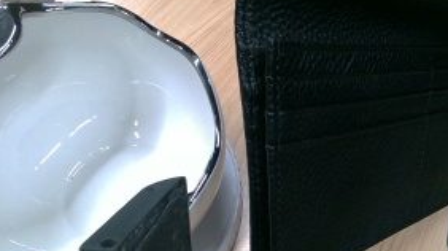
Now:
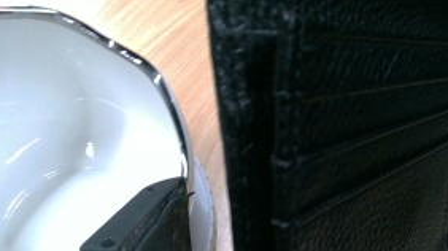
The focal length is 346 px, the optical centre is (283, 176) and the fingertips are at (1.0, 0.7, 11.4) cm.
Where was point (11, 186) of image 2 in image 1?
[73, 155]
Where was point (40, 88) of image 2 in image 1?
[99, 71]
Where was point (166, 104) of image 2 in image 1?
[204, 86]
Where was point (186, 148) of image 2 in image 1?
[220, 129]
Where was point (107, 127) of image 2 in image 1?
[154, 108]
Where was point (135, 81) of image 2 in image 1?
[178, 66]
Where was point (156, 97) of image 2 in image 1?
[196, 80]
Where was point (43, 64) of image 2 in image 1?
[103, 51]
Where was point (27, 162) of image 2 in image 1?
[86, 136]
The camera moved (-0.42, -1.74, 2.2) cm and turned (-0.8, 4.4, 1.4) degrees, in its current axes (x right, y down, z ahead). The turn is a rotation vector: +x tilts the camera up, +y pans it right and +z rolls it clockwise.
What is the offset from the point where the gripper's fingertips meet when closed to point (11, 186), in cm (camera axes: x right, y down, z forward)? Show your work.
Same point in image 1: (73, 155)
Lens distortion: small
Corrected for the turn = (73, 155) rotated by (0.8, -4.4, -1.4) degrees = (34, 155)
Disparity in y = 155 - 186 = -31 px
Pixels from centre = 155 - 176 = -21 px
Depth = (focal length * move down - pixels from centre * move ahead) / disparity = (346 * (-1.74) - (-21) * 2.2) / (-31) = (-602.04 - (-46.2)) / (-31) = -555.84 / (-31) = 17.9 cm
Right of the camera = (x - centre x) * depth / focal length = (11 - 283) * 17.9 / 346 = -14.1 cm
Down from the camera = (y - centre y) * depth / focal length = (186 - 176) * 17.9 / 346 = 0.5 cm
Offset = (right, down, depth) - fingertips = (-14.1, 0.5, 17.9) - (1.0, 0.7, 11.4) = (-15.1, -0.2, 6.5) cm
Is that point where the fingertips would close? no
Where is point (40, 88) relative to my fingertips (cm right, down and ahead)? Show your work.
Same point in image 1: (99, 71)
Lens distortion: small
Corrected for the turn = (99, 71) rotated by (0.8, -4.4, -1.4) degrees = (60, 66)
Disparity in y = 66 - 88 = -22 px
Pixels from centre = 66 - 176 = -110 px
Depth = (focal length * move down - pixels from centre * move ahead) / disparity = (346 * (-1.74) - (-110) * 2.2) / (-22) = (-602.04 - (-242)) / (-22) = -360.04 / (-22) = 16.4 cm
Right of the camera = (x - centre x) * depth / focal length = (40 - 283) * 16.4 / 346 = -11.5 cm
Down from the camera = (y - centre y) * depth / focal length = (88 - 176) * 16.4 / 346 = -4.2 cm
Offset = (right, down, depth) - fingertips = (-11.5, -4.2, 16.4) - (1.0, 0.7, 11.4) = (-12.5, -4.9, 5.0) cm
Is that point where the fingertips would close? no
